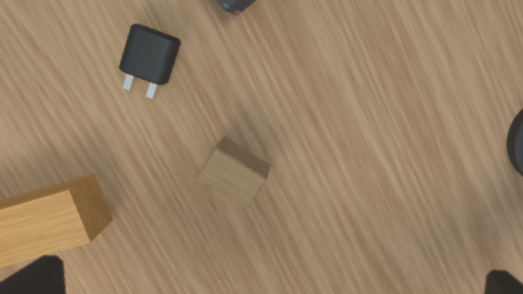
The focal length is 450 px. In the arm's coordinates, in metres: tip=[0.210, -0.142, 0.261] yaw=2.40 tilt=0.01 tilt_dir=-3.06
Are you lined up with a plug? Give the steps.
Plug: pixel (148, 57)
Where the gripper would land: (294, 99)
Error right in the picture ≈ -0.128 m
Error up in the picture ≈ 0.036 m
Picture right, in the arm's axes = (cos(yaw), sin(yaw)) = (cos(2.40), sin(2.40)) = (-0.737, 0.675)
Picture up, in the arm's axes = (-sin(yaw), cos(yaw)) = (-0.675, -0.737)
Move = error right * picture right + error up * picture up = -0.128 * (-0.737, 0.675) + 0.036 * (-0.675, -0.737) = (0.070, -0.113) m
Goal = tip + move = (0.210, -0.142) + (0.070, -0.113) = (0.280, -0.255) m
Distance to move = sqrt(0.070^2 + (-0.113)^2) = 0.133 m
Lined up (within 0.02 m)? 0.133 >= 0.02, so no
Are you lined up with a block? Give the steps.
Block: pixel (52, 219)
Where the gripper would land: (294, 99)
Error right in the picture ≈ -0.209 m
Error up in the picture ≈ -0.106 m
Picture right, in the arm's axes = (cos(yaw), sin(yaw)) = (cos(2.40), sin(2.40)) = (-0.737, 0.675)
Picture up, in the arm's axes = (-sin(yaw), cos(yaw)) = (-0.675, -0.737)
Move = error right * picture right + error up * picture up = -0.209 * (-0.737, 0.675) + (-0.106) * (-0.675, -0.737) = (0.226, -0.063) m
Goal = tip + move = (0.210, -0.142) + (0.226, -0.063) = (0.436, -0.205) m
Distance to move = sqrt(0.226^2 + (-0.063)^2) = 0.235 m
Lined up (within 0.02 m)? 0.235 >= 0.02, so no
